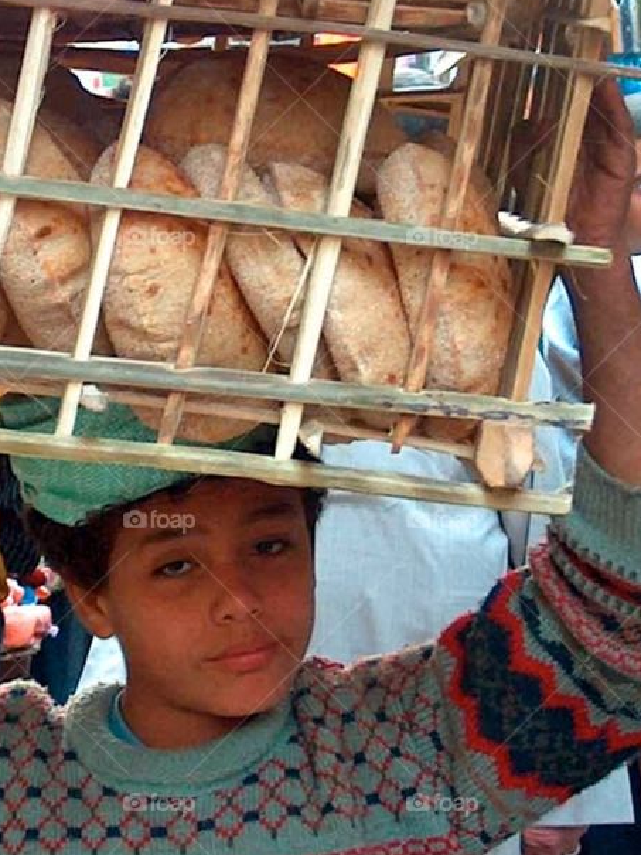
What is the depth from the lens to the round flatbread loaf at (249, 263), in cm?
168.3
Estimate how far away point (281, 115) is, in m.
1.771
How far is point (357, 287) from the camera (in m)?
1.678
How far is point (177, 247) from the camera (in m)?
1.671
